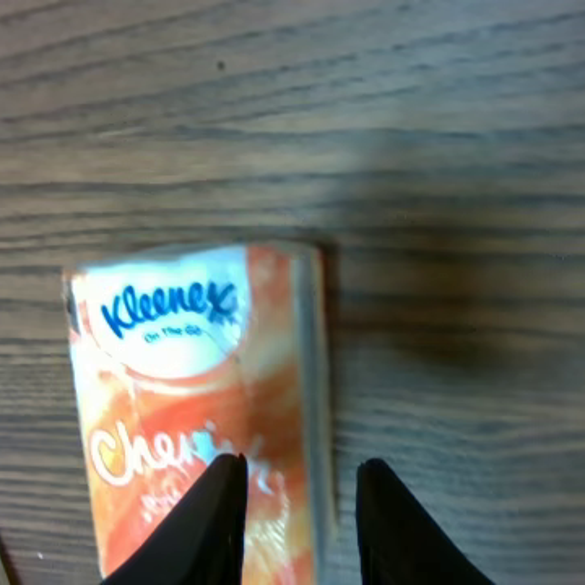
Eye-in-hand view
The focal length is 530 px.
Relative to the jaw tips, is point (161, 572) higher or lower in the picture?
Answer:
lower
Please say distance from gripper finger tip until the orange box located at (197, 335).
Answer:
approximately 34 millimetres
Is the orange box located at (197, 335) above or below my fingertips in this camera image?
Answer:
above
